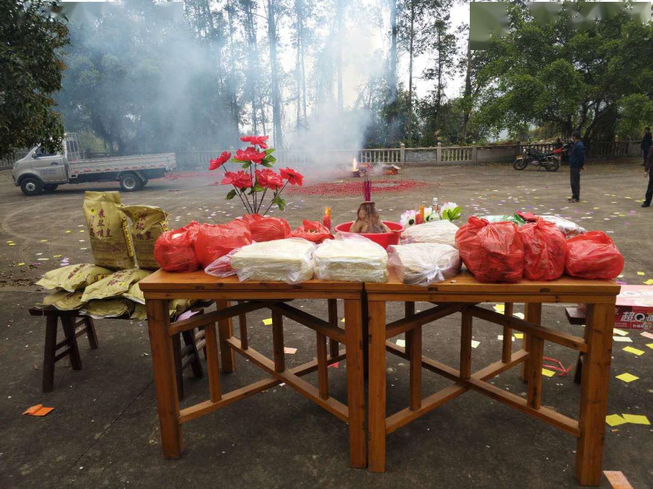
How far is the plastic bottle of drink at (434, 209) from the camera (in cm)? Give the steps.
Opposite edges: (434, 197), (434, 220)
True size ≈ 17.6 cm
Apparent size = 220 - 197 = 23 px
Focal length ≈ 450 px
Distance = focal length · true size / apparent size = 450 · 17.6 / 23 = 344.3 cm
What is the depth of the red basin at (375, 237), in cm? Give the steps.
Opposite edges: (340, 223), (398, 243)
True size ≈ 35.7 cm
Apparent size = √((398 - 340)² + (243 - 223)²) = 61 px
Distance = focal length · true size / apparent size = 450 · 35.7 / 61 = 263.4 cm
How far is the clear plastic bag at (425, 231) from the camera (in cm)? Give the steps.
Opposite edges: (401, 233), (455, 235)
True size ≈ 31.3 cm
Apparent size = √((455 - 401)² + (235 - 233)²) = 54 px
Distance = focal length · true size / apparent size = 450 · 31.3 / 54 = 260.8 cm
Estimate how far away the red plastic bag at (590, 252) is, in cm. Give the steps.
Opposite edges: (565, 260), (624, 259)
True size ≈ 26.1 cm
Apparent size = √((624 - 565)² + (260 - 259)²) = 59 px
Distance = focal length · true size / apparent size = 450 · 26.1 / 59 = 199.1 cm
